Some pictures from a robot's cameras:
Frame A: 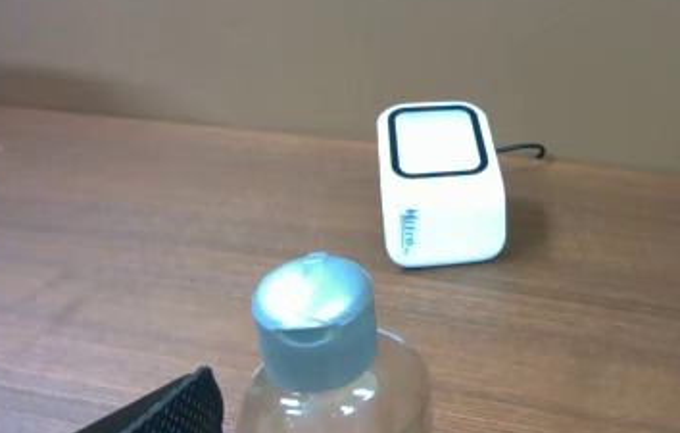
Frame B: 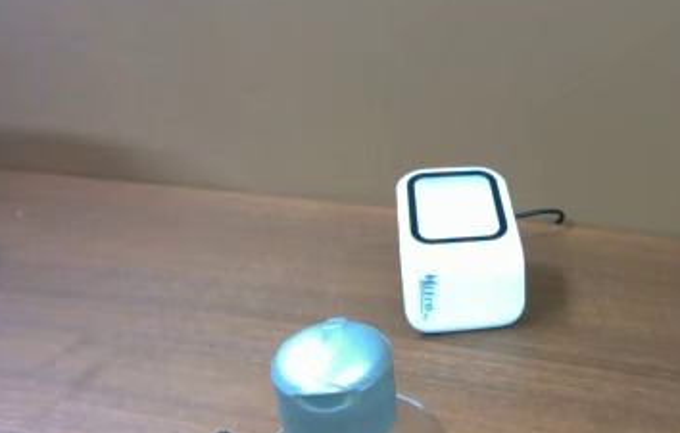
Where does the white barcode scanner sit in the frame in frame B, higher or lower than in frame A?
Lower.

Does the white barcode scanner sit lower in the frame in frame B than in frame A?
Yes.

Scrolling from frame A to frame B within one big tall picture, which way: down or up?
Up.

